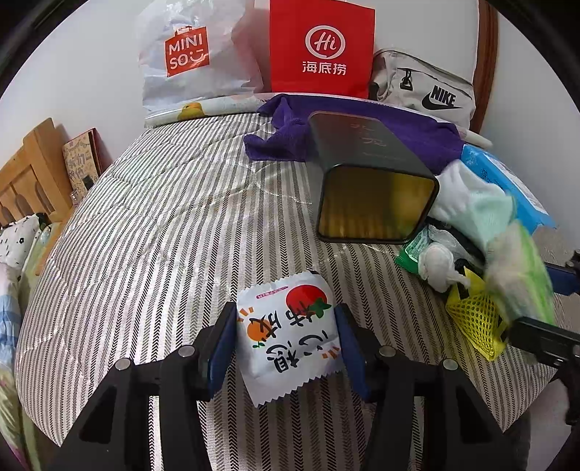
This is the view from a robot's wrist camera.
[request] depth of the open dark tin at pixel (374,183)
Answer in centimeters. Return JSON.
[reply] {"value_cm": 12.4}
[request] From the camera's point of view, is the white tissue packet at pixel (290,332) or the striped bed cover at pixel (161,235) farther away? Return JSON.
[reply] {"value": "striped bed cover"}
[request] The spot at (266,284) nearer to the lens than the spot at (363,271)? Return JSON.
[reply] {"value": true}
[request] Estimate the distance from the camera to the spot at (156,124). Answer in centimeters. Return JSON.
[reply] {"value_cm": 35.2}
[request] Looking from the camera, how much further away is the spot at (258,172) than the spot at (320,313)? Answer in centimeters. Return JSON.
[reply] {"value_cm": 12.0}
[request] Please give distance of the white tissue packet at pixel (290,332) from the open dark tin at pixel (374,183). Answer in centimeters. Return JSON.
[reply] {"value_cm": 9.5}
